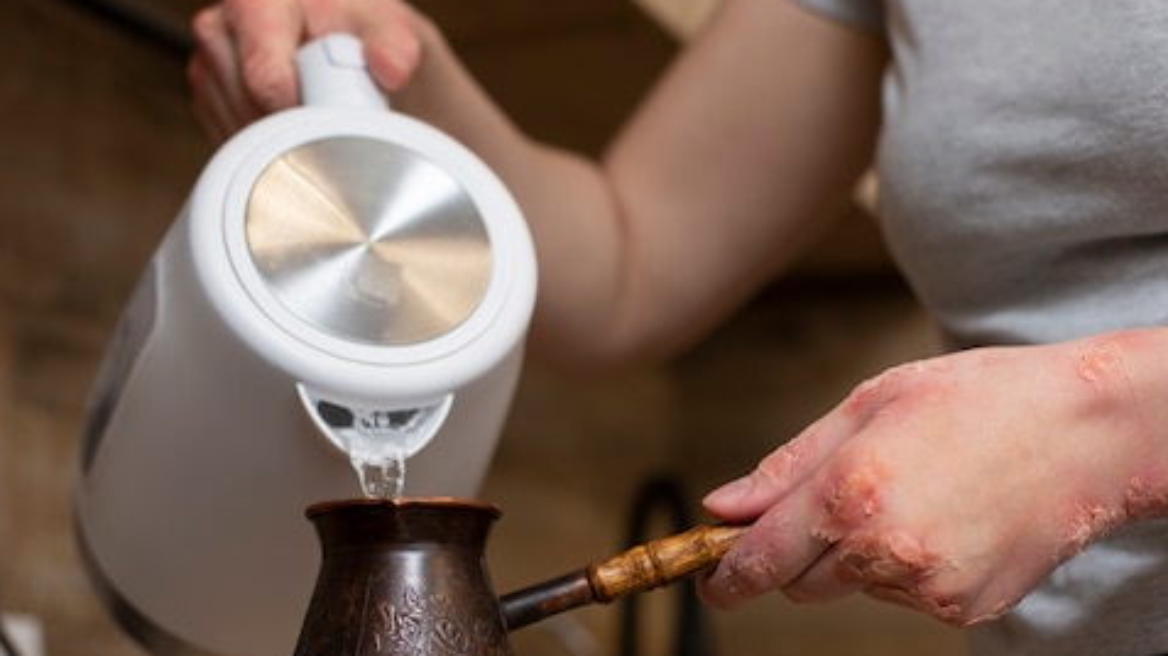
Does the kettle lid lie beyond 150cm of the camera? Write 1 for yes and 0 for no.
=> 0
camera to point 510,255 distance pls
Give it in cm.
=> around 100.7cm
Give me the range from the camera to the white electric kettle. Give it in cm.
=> around 95.2cm
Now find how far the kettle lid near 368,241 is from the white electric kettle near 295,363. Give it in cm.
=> around 5.5cm
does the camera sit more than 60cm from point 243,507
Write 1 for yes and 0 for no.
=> 1
